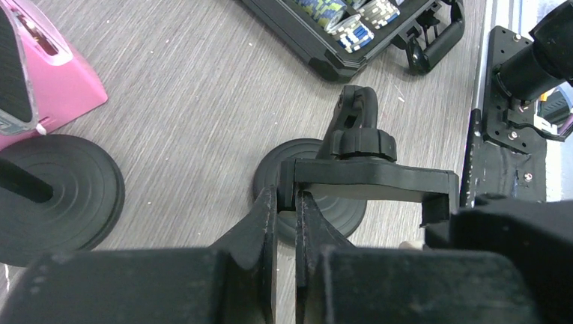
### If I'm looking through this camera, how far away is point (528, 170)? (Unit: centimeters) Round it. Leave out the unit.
40

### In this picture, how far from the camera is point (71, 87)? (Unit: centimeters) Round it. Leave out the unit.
27

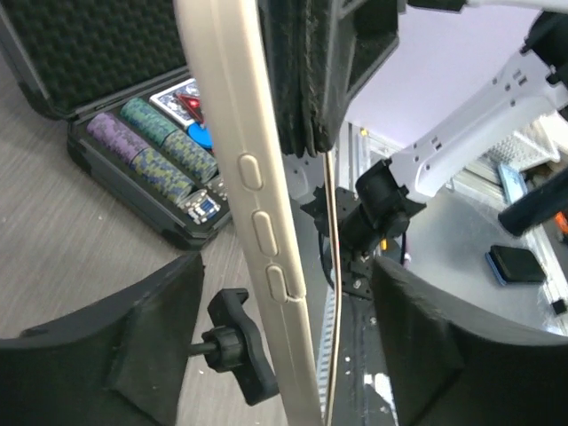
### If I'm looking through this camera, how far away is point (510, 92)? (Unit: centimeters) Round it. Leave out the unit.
39

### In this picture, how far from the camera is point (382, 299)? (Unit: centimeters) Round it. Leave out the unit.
13

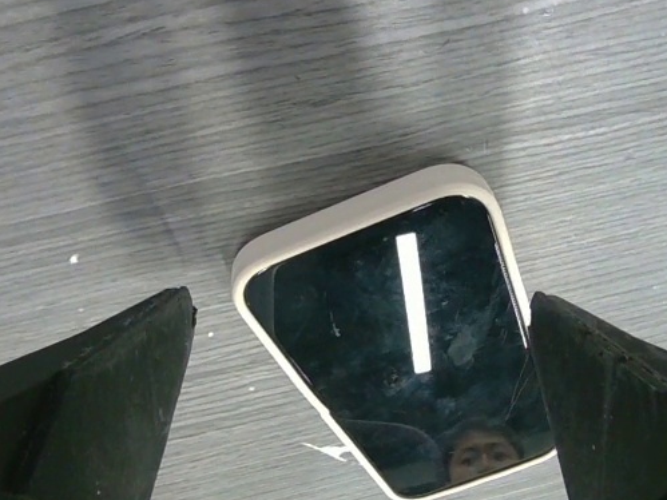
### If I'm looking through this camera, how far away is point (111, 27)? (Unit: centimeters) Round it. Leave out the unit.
12

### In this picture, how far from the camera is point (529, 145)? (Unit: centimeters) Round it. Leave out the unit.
15

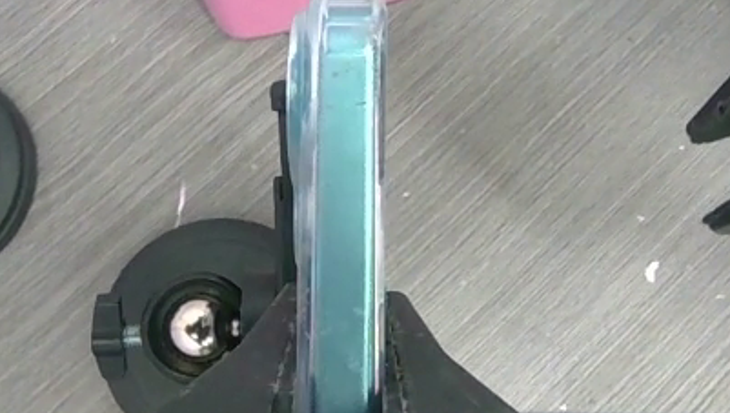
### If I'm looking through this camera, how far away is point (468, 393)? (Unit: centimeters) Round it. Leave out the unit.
9

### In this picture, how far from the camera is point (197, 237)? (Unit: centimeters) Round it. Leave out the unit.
38

